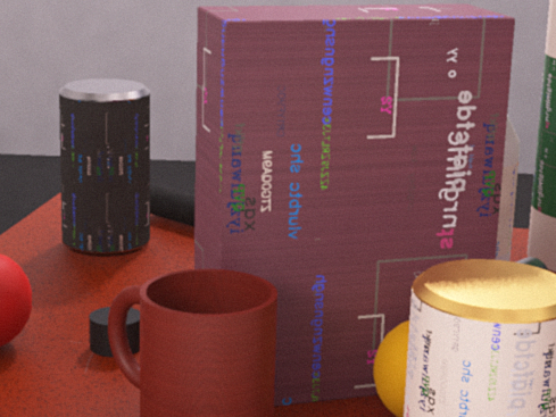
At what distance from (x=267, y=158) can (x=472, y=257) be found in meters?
0.136

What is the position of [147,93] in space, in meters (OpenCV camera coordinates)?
(-0.095, -0.083, 0.905)

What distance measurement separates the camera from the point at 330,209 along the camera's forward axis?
65.9 centimetres

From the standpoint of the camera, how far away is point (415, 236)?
0.679 m

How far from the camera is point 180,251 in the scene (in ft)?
3.064

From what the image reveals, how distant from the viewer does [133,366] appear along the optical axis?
0.662 metres

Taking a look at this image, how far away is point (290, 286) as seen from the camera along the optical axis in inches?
26.15

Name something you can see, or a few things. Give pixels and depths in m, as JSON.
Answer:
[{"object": "mug", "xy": [202, 365], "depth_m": 0.591}, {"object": "can", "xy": [105, 166], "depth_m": 0.894}, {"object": "box", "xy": [347, 166], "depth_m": 0.655}]

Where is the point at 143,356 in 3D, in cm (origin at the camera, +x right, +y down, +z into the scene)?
(-6.6, 7.2, 61.0)

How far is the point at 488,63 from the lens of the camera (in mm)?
663

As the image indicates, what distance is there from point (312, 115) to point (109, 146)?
285 millimetres

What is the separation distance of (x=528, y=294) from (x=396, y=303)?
0.150 metres

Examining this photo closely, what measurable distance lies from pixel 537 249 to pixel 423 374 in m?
0.402

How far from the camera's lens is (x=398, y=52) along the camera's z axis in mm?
645

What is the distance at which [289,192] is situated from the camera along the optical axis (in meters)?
0.649
